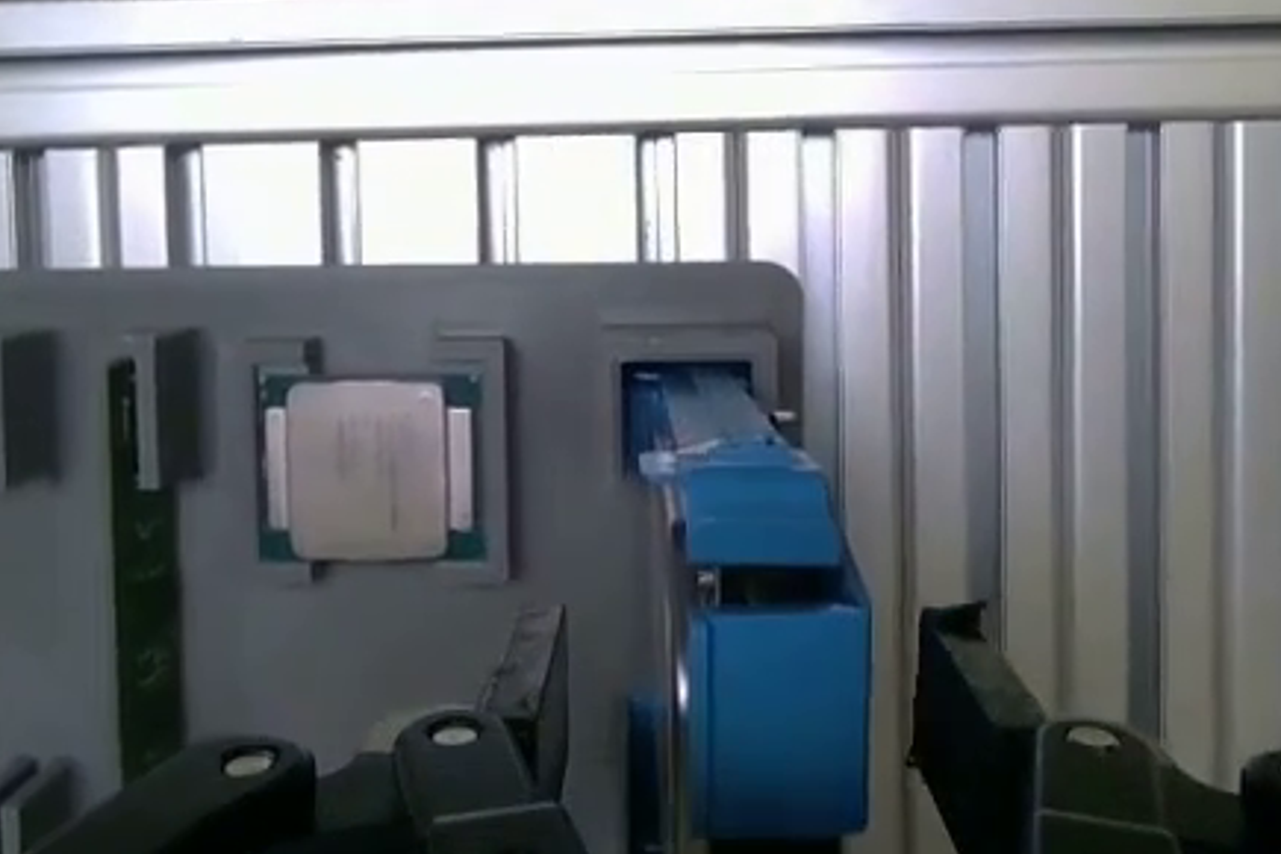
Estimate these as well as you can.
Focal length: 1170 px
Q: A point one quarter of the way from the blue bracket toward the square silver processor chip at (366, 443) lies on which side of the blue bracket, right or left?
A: left
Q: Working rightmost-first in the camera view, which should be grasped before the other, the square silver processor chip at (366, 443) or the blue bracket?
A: the blue bracket
